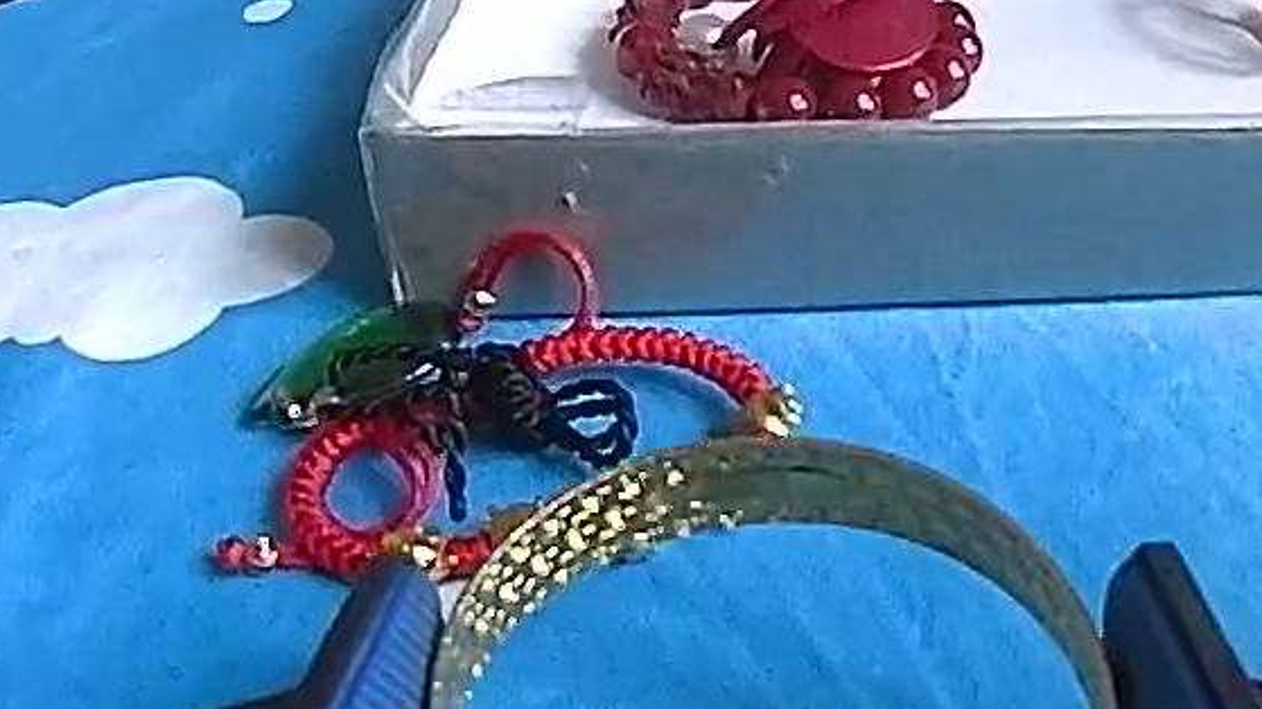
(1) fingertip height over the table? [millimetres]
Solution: 25
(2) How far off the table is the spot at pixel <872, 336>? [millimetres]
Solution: 0
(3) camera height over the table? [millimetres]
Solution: 123
